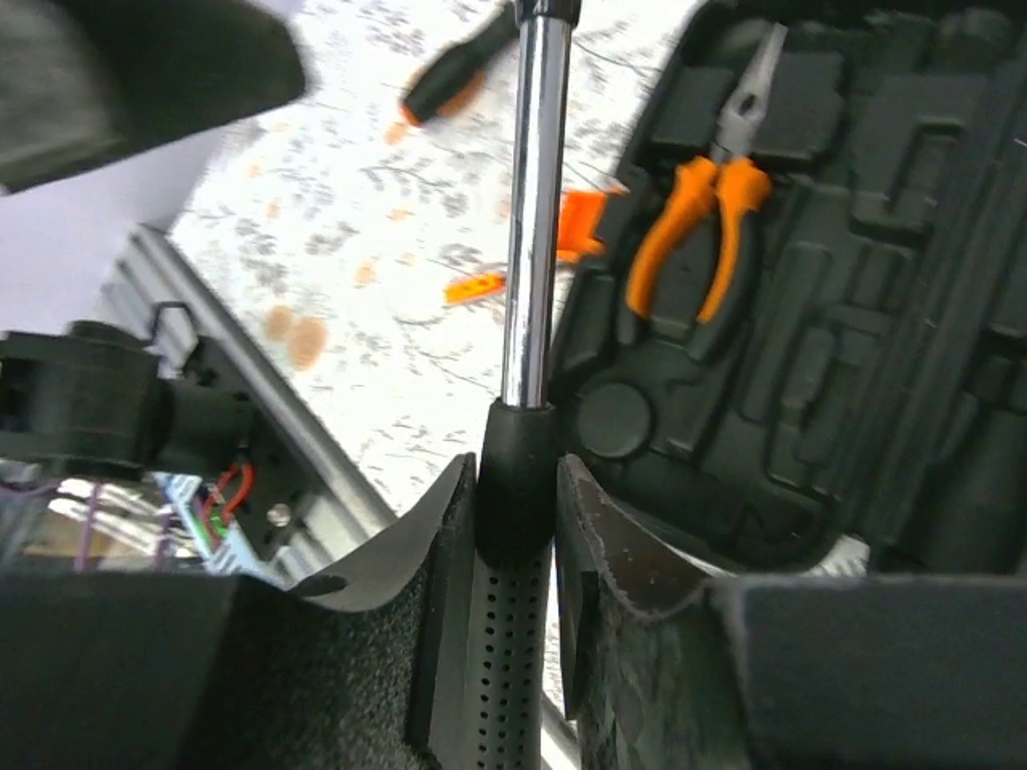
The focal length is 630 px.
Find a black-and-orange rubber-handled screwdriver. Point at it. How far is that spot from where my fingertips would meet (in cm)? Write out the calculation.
Where the fingertips would meet: pixel (516, 471), depth ≈ 14.9 cm
Black-and-orange rubber-handled screwdriver: pixel (443, 87), depth ≈ 39.0 cm
Forward = object depth - fingertip depth = 39.0 - 14.9 = 24.1 cm
Right of the fingertips ≈ -4.6 cm
Down from the fingertips ≈ -20.9 cm
Total distance = sqrt(forward^2 + right^2 + down^2) = sqrt(24.1^2 + (-4.6)^2 + (-20.9)^2) = 32.2 cm
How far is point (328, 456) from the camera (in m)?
0.406
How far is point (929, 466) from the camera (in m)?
0.215
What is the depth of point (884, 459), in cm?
21.9
